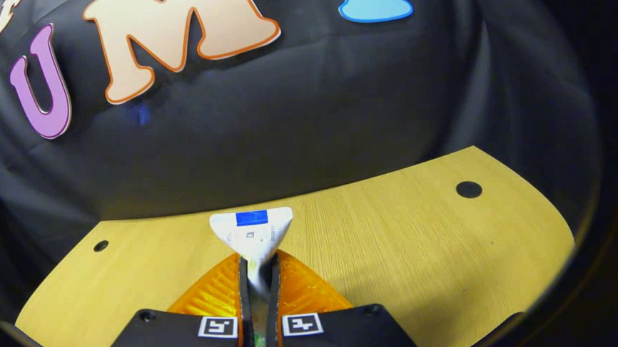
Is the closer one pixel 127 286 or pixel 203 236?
pixel 127 286

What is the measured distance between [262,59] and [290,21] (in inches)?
4.00

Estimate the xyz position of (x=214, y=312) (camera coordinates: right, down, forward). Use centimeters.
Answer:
(-3.3, 6.5, 7.1)

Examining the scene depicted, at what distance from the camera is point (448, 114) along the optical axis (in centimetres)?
46.8

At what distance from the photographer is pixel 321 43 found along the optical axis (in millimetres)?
357

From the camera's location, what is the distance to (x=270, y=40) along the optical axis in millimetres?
341

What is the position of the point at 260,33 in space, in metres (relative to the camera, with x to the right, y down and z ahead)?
(-0.073, -0.284, 0.331)

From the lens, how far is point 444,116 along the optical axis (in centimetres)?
46.7

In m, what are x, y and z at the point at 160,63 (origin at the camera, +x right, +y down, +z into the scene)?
(-0.265, -0.232, 0.308)

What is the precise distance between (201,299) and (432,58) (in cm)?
57.3

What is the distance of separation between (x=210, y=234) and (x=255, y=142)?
0.737 ft

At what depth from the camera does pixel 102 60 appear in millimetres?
260

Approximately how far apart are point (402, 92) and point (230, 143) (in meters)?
0.370

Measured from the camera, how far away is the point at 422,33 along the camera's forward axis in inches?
14.43

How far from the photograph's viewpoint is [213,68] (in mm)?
340

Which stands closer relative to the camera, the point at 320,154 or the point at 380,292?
the point at 380,292

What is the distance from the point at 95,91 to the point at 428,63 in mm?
727

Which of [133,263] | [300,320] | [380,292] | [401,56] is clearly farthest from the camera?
[401,56]

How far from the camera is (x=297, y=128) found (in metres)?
0.421

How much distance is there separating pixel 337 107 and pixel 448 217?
0.989 ft

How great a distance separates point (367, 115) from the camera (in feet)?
1.415

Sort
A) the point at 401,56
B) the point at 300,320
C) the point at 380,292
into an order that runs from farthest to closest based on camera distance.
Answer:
the point at 401,56, the point at 380,292, the point at 300,320

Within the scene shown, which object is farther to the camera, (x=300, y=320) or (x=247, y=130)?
(x=247, y=130)
